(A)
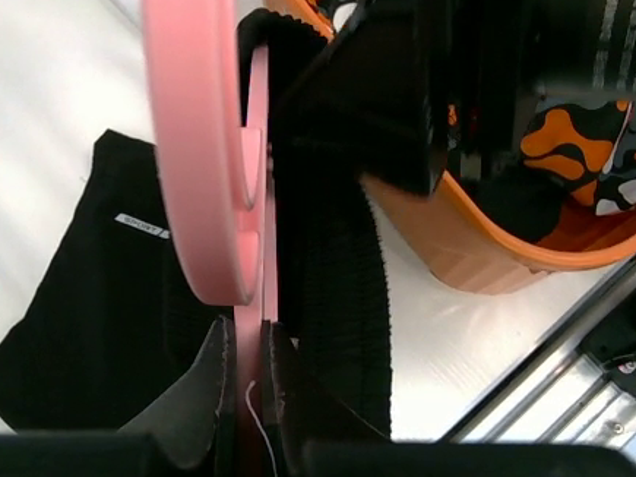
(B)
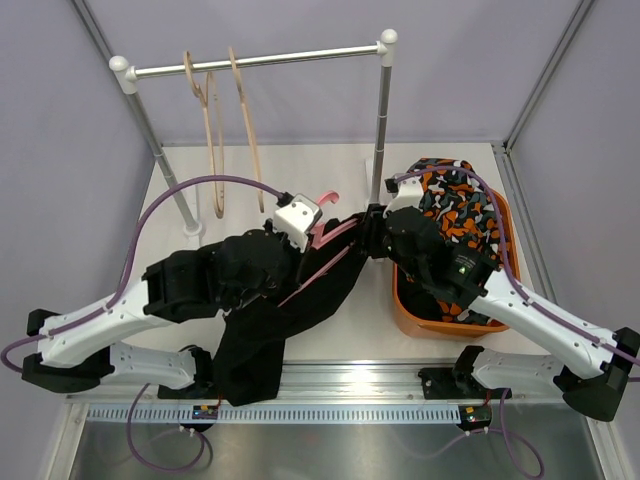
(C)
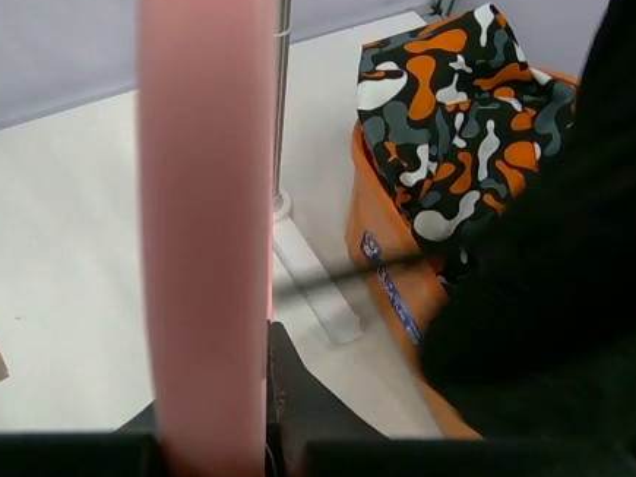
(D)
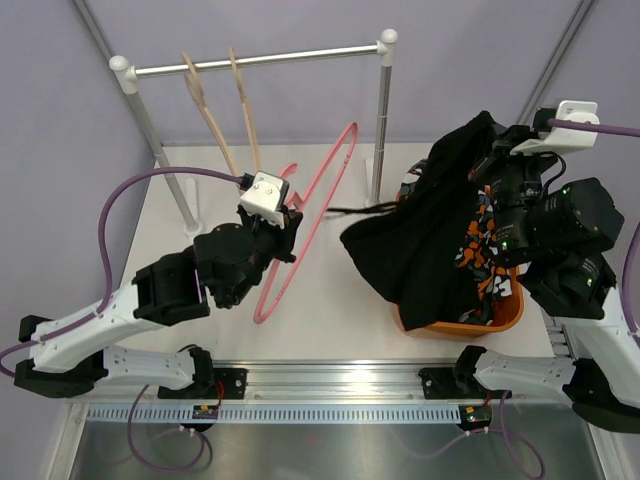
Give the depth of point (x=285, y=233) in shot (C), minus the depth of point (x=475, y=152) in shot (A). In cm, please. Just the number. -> 45.0
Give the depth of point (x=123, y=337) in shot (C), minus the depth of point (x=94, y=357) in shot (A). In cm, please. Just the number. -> 8.8
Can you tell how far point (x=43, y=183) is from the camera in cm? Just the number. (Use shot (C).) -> 65.3
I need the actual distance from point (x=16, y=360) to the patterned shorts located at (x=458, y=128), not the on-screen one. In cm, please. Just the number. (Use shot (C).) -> 47.5
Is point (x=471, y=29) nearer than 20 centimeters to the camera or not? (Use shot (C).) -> No.
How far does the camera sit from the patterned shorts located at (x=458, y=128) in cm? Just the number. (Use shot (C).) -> 53.9
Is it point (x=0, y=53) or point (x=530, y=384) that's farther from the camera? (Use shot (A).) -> point (x=0, y=53)
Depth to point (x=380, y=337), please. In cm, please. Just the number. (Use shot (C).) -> 59.4
